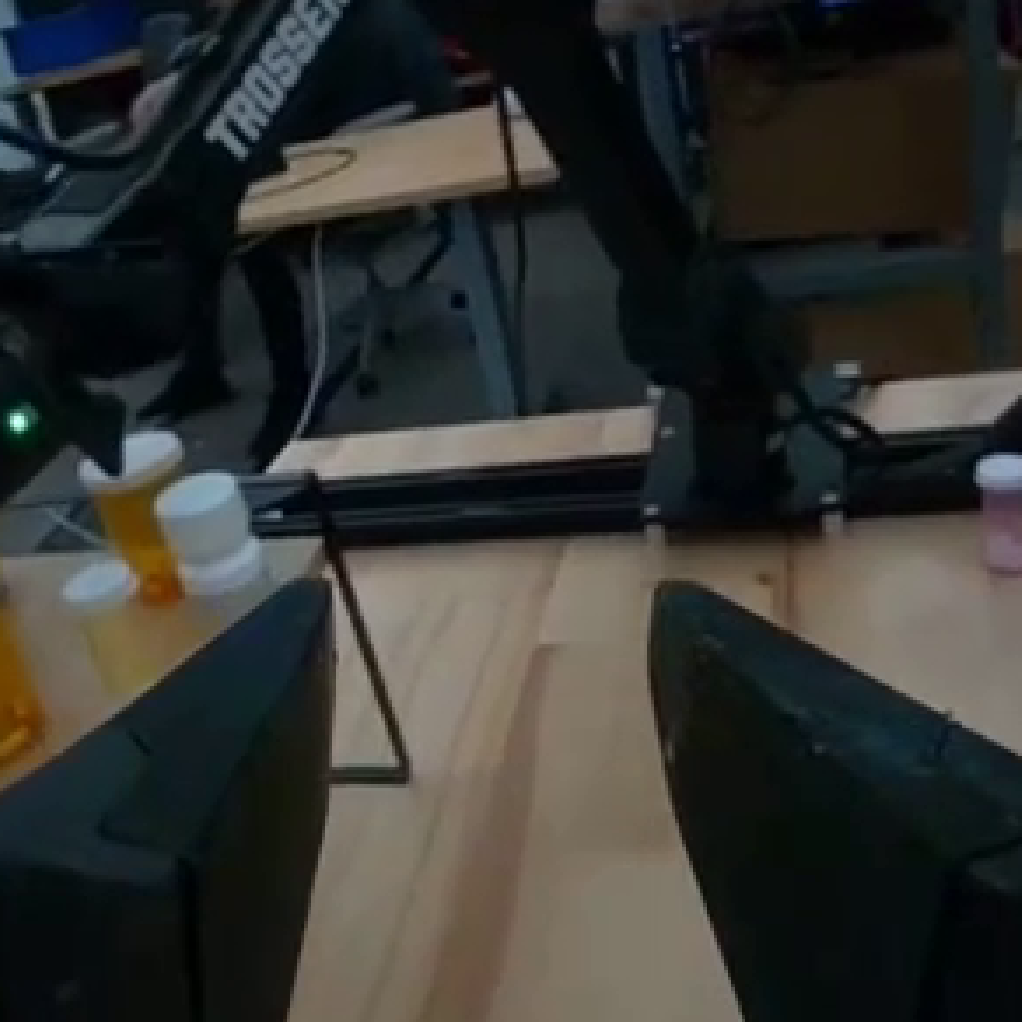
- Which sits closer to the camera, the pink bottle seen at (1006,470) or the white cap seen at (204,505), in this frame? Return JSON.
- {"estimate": "white cap"}
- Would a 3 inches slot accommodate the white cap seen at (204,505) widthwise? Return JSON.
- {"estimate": true}
